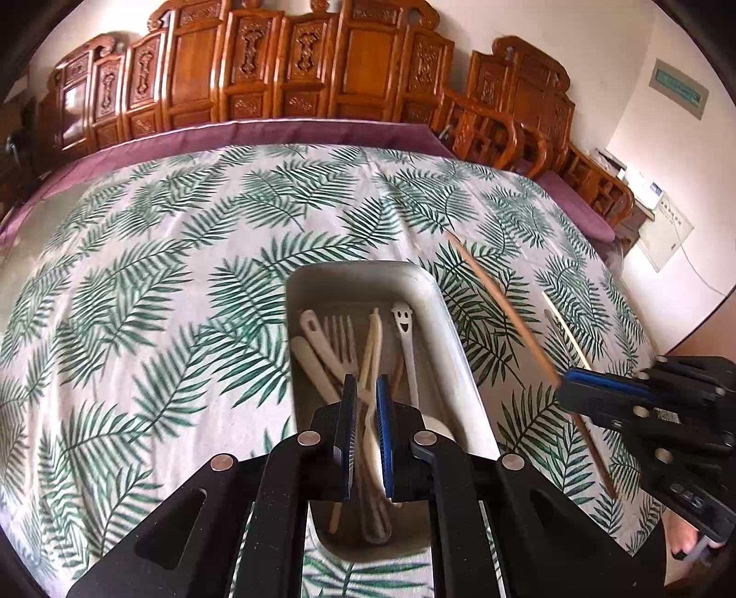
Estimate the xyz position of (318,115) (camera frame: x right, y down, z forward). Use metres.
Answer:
(-0.199, -0.790, 0.920)

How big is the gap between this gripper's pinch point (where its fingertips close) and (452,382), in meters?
0.103

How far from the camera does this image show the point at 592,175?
963 millimetres

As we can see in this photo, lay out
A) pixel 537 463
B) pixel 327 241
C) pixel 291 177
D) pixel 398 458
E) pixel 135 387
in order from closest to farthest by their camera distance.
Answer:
pixel 398 458 < pixel 135 387 < pixel 537 463 < pixel 327 241 < pixel 291 177

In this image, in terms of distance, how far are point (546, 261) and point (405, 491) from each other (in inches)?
17.67

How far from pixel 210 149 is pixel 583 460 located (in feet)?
3.447

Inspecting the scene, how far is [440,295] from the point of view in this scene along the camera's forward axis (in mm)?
222

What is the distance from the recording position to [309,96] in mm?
851

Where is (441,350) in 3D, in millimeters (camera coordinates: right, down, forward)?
(60, 30, 224)

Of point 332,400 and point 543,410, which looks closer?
point 332,400

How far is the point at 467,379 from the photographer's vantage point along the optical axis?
186mm

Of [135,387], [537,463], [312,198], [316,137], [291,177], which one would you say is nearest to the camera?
[135,387]

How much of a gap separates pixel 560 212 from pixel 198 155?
2.670 feet

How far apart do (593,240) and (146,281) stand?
53.86 inches

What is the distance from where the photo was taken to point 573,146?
1.034 meters

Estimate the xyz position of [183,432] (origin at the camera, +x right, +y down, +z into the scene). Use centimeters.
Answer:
(-14.1, 9.2, 17.0)

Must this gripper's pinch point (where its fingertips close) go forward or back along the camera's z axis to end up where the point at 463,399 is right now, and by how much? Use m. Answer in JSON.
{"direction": "forward", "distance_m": 0.062}

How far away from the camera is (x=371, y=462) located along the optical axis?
0.176 metres

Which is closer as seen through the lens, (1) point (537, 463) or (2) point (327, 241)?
(1) point (537, 463)

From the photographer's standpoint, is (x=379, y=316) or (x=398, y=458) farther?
(x=379, y=316)

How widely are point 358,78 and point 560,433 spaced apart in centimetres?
123.4

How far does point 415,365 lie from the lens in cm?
24.1

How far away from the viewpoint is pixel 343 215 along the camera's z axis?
34.8 cm

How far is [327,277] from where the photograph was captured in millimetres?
230

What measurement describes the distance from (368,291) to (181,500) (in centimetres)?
22.2

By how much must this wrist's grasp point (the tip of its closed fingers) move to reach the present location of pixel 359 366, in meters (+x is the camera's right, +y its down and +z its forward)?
(-0.006, 0.009, 0.098)

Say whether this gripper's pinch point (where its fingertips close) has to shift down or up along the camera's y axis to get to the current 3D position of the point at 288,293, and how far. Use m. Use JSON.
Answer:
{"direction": "up", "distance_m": 0.049}
